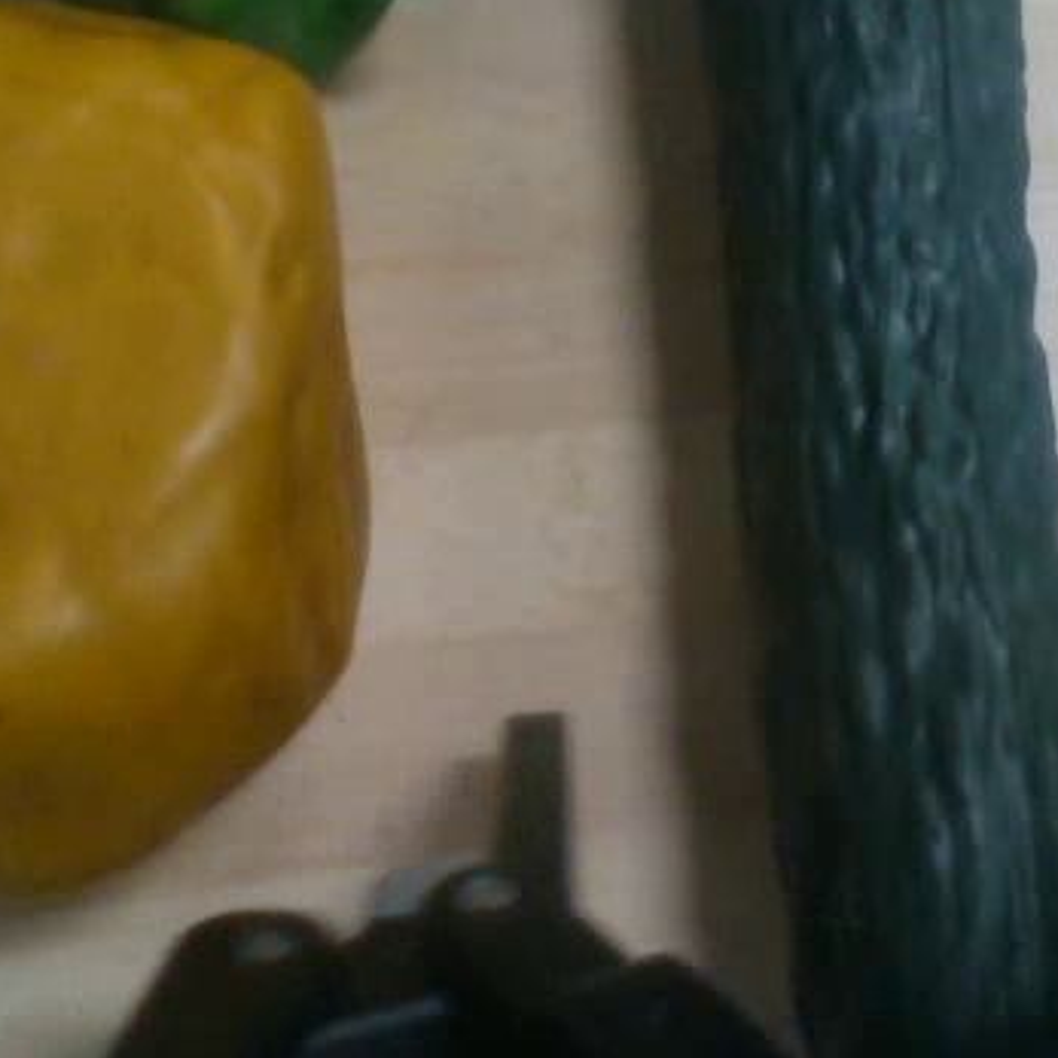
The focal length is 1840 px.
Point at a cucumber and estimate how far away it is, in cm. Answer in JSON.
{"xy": [900, 446], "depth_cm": 18.4}
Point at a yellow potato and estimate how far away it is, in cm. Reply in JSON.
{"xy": [47, 446], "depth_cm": 16.0}
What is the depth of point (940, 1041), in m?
0.17
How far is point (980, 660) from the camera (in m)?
0.18
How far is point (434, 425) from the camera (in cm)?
21.9
